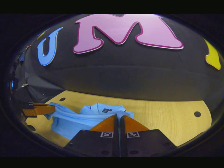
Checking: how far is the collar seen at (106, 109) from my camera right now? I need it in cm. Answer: 33.6 cm or so.
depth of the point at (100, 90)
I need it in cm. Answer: 39.8 cm from the camera.
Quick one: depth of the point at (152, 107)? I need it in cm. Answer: I'd estimate 30.1 cm.
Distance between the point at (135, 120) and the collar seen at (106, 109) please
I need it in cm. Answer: About 25.3 cm.
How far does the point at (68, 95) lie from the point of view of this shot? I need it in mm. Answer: It's 523 mm away.
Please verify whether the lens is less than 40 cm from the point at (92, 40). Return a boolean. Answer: true
